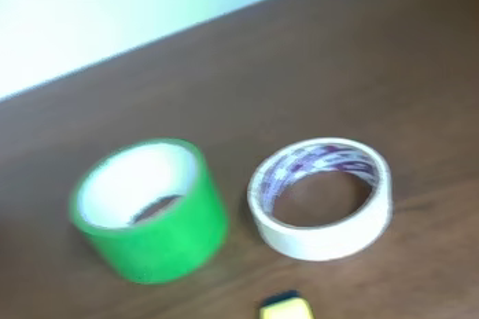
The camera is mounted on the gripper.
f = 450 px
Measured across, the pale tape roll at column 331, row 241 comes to 0.09 m.
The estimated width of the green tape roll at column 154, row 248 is 0.08 m.
